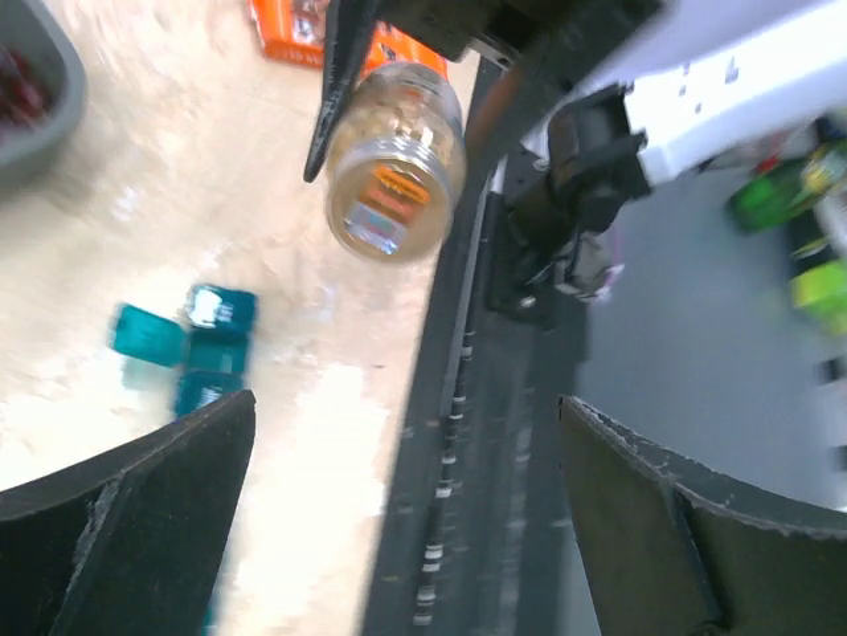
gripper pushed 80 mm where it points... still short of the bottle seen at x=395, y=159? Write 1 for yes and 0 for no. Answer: 0
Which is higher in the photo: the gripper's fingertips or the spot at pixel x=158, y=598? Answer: the gripper's fingertips
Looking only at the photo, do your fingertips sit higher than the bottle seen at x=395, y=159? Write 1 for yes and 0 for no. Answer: 0
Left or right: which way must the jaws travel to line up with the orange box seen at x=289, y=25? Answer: left
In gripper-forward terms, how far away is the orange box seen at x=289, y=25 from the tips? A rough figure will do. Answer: approximately 0.39 m
